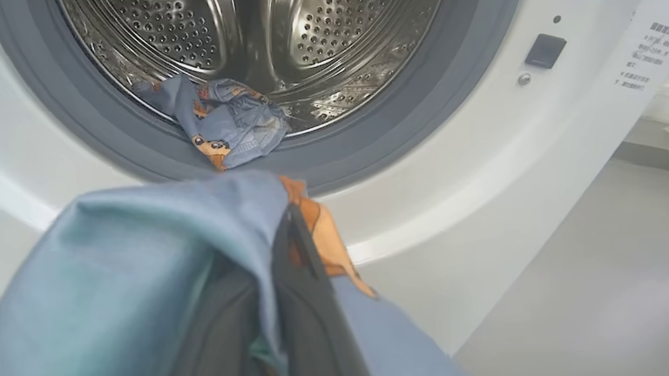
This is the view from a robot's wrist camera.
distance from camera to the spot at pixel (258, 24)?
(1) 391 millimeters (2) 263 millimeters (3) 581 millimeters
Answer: (3) 581 millimeters
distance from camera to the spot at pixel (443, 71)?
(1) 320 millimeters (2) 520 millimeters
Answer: (1) 320 millimeters
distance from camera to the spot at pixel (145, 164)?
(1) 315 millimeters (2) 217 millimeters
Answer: (1) 315 millimeters
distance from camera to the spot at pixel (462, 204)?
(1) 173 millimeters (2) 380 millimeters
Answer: (2) 380 millimeters
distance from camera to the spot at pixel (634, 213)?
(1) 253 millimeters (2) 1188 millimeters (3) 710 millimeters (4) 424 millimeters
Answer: (2) 1188 millimeters
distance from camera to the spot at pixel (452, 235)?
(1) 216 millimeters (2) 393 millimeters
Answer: (2) 393 millimeters
